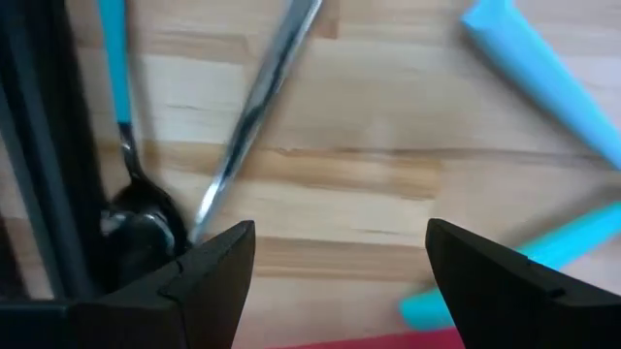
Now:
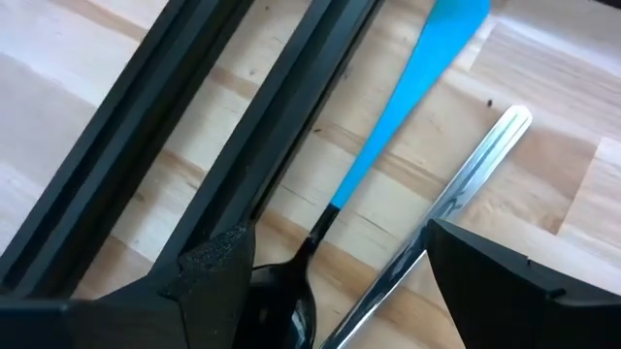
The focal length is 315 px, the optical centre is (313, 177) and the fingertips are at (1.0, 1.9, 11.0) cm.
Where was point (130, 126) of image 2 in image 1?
out of view
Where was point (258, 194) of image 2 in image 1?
[77, 136]
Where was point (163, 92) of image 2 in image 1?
out of view
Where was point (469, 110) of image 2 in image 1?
out of view
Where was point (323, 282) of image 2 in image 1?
[175, 172]
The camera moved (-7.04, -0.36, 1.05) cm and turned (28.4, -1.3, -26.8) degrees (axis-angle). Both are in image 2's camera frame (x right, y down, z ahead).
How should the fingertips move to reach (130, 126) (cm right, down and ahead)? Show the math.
Match in image 1: out of view, so can't triangulate
Depth ≈ 12.1 cm
Right of the camera = (x - centre x) * depth / focal length = (130 - 313) * 12.1 / 315 = -7.0 cm
Down from the camera = (y - centre y) * depth / focal length = (126 - 177) * 12.1 / 315 = -2.0 cm
From the fingertips = (right, down, depth) - fingertips = (-7.0, -2.0, 12.1) - (1.0, 1.9, 11.0) = (-8.0, -3.9, 1.1) cm
If I closed now, would that point be between the fingertips? no
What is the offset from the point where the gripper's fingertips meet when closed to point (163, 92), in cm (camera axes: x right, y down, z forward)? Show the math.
Match in image 1: out of view, so can't triangulate
Depth ≈ 12.4 cm
Right of the camera = (x - centre x) * depth / focal length = (163 - 313) * 12.4 / 315 = -5.9 cm
Down from the camera = (y - centre y) * depth / focal length = (92 - 177) * 12.4 / 315 = -3.3 cm
From the fingertips = (right, down, depth) - fingertips = (-5.9, -3.3, 12.4) - (1.0, 1.9, 11.0) = (-6.9, -5.2, 1.4) cm
If I closed now, would that point be between the fingertips? no
